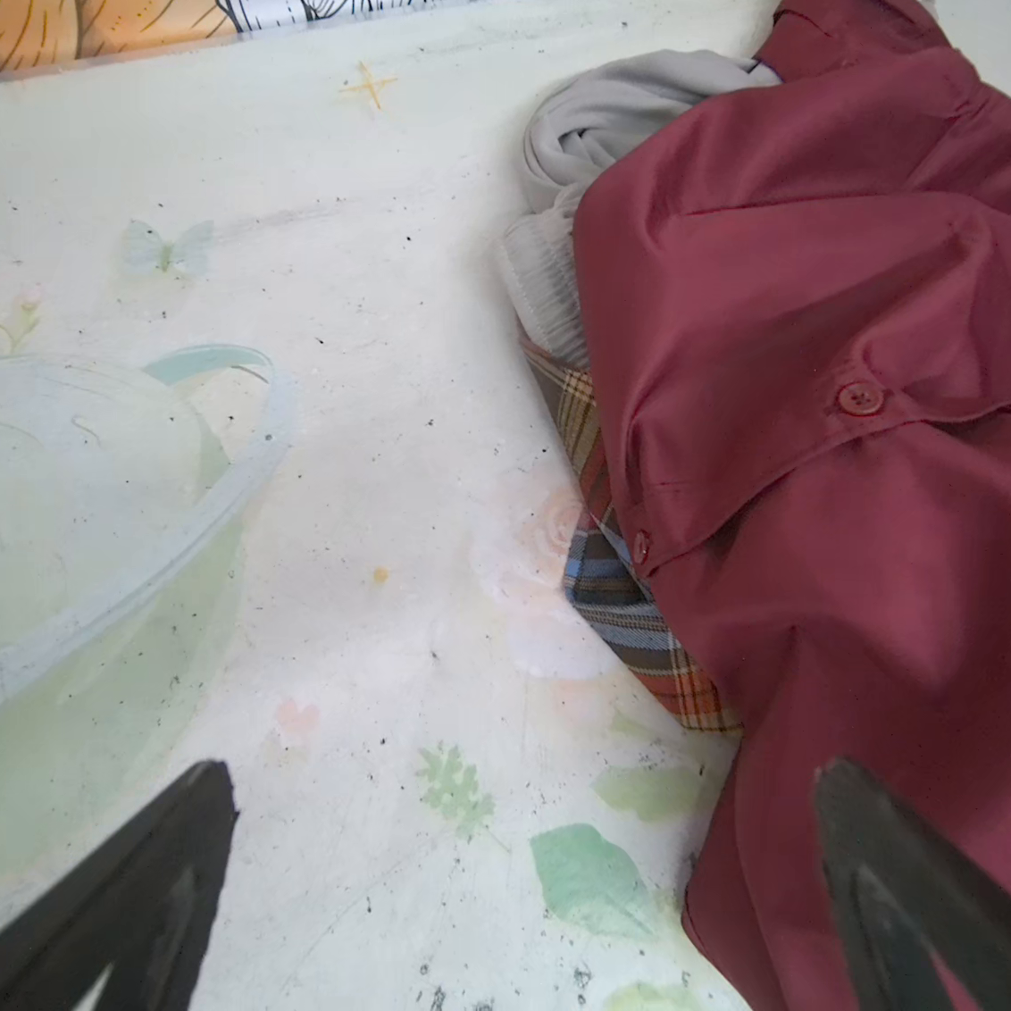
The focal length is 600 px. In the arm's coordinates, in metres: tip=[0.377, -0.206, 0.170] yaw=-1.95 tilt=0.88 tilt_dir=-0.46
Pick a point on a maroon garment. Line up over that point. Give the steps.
Maroon garment: at (1005, 417)
Spot straight below the gripper: (483, 765)
Error right in the image ≈ 0.148 m
Error up in the image ≈ 0.089 m
Image right, in the arm's axes = (cos(yaw), sin(yaw)) = (cos(-1.95), sin(-1.95)) = (-0.370, -0.929)
Image up, in the arm's axes = (-sin(yaw), cos(yaw)) = (0.929, -0.370)
Move = error right * image right + error up * image up = 0.148 * (-0.370, -0.929) + 0.089 * (0.929, -0.370) = (0.028, -0.170) m
Goal = tip + move = (0.377, -0.206) + (0.028, -0.170) = (0.405, -0.376) m
Length of the move = sqrt(0.028^2 + (-0.170)^2) = 0.172 m
Lined up to begin with (within 0.02 m)? 0.172 >= 0.02, so no
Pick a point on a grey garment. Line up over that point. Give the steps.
Grey garment: at (599, 115)
Spot straight below the gripper: (483, 765)
Error right in the image ≈ 0.053 m
Error up in the image ≈ 0.296 m
Image right, in the arm's axes = (cos(yaw), sin(yaw)) = (cos(-1.95), sin(-1.95)) = (-0.370, -0.929)
Image up, in the arm's axes = (-sin(yaw), cos(yaw)) = (0.929, -0.370)
Move = error right * image right + error up * image up = 0.053 * (-0.370, -0.929) + 0.296 * (0.929, -0.370) = (0.255, -0.159) m
Goal = tip + move = (0.377, -0.206) + (0.255, -0.159) = (0.632, -0.365) m
Length of the move = sqrt(0.255^2 + (-0.159)^2) = 0.301 m
Lined up to begin with (within 0.02 m)? 0.301 >= 0.02, so no
